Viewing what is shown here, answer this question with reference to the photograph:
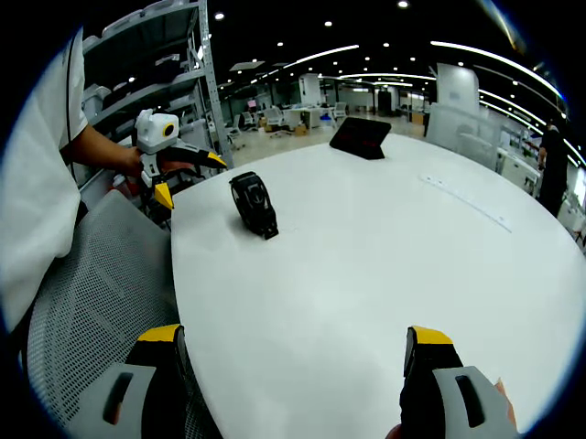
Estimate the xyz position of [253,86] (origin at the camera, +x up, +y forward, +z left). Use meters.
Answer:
(4.479, 4.628, 1.323)

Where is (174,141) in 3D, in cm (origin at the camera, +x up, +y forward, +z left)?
(17.3, 28.7, 23.2)

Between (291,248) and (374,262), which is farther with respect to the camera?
(291,248)

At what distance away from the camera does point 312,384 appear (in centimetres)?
13.3

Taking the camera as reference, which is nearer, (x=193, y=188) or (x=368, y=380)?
(x=368, y=380)

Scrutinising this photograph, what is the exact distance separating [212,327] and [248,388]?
0.262 feet

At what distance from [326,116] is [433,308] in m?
5.257

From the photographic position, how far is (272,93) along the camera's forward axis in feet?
15.902

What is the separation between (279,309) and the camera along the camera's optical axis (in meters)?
0.197

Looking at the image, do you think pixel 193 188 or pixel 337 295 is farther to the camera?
pixel 193 188

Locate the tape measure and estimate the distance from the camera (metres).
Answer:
[254, 203], 0.285 metres

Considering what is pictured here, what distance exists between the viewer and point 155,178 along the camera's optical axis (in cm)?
24.6

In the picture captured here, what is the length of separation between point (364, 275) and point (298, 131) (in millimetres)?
4510

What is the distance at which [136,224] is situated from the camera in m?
0.274

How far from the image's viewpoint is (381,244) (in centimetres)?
25.3

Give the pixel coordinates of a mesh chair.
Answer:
(92, 293)

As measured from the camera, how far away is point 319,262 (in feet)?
0.794

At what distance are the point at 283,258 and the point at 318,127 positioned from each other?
193.85 inches

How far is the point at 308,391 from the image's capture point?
12.7 centimetres
